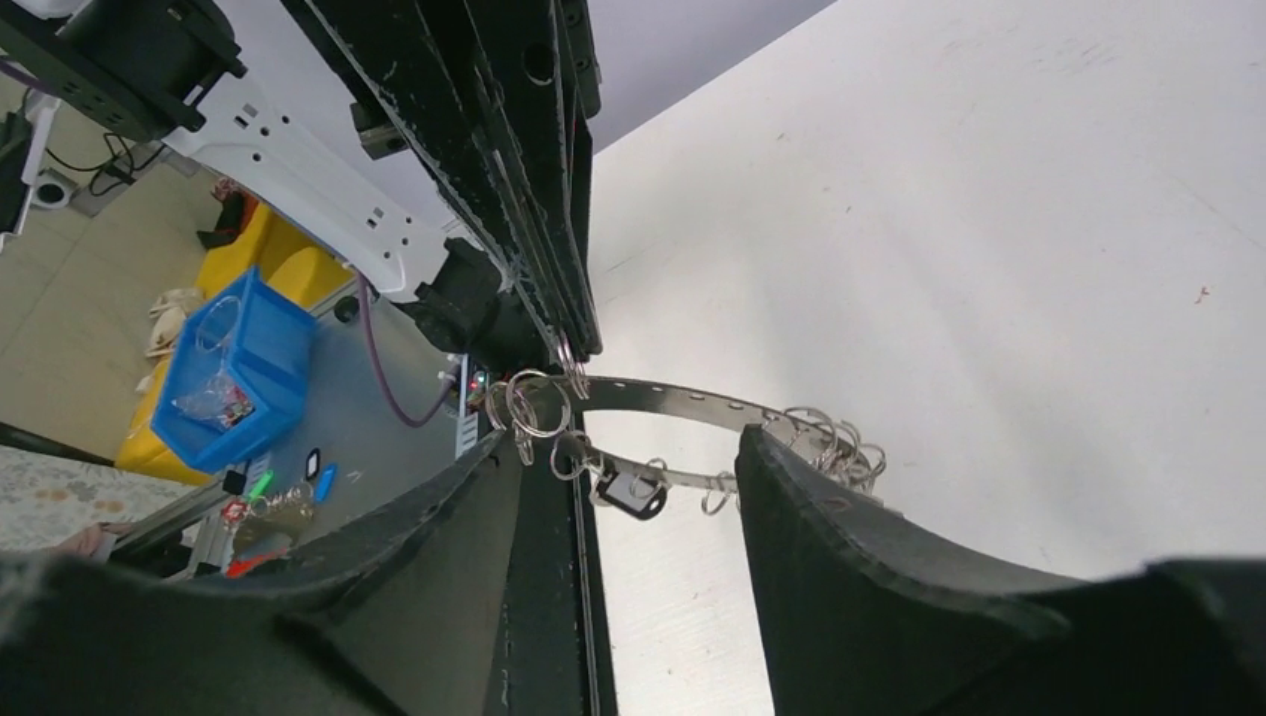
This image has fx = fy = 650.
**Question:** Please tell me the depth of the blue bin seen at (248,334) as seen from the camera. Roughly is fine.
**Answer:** Roughly 82 cm from the viewpoint.

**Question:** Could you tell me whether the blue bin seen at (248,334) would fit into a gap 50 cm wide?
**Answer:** yes

